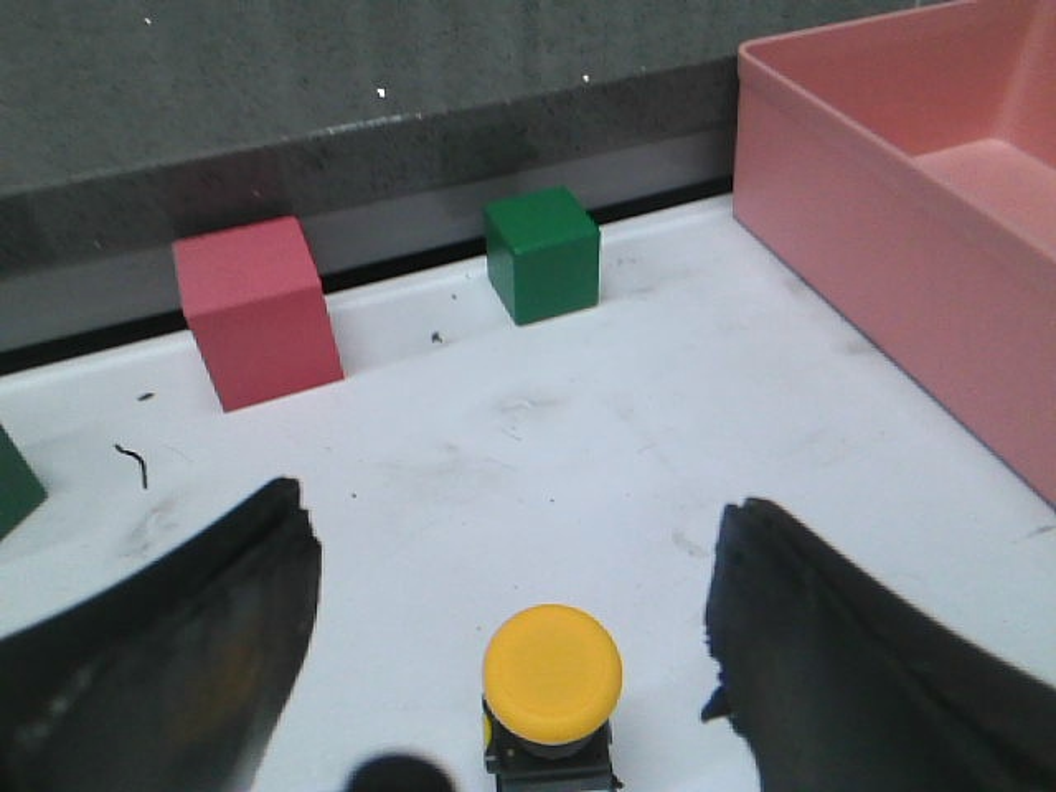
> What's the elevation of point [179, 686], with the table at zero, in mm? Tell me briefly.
Relative to the table, the height of point [179, 686] is 208 mm.
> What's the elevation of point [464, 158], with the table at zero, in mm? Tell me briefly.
Measured up from the table, point [464, 158] is at 66 mm.
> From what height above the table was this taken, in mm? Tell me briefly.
The lens's height over the table is 281 mm.
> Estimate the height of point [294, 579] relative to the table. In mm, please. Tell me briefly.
Point [294, 579] is 194 mm above the table.
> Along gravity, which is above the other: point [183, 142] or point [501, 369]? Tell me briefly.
Of point [183, 142] and point [501, 369], point [183, 142] is higher.
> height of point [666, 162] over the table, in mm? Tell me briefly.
Relative to the table, the height of point [666, 162] is 35 mm.
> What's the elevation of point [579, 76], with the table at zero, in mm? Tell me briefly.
Measured up from the table, point [579, 76] is at 95 mm.
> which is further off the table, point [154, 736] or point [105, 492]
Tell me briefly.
The one that's higher is point [154, 736].
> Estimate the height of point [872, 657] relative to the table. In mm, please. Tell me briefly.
Relative to the table, the height of point [872, 657] is 208 mm.
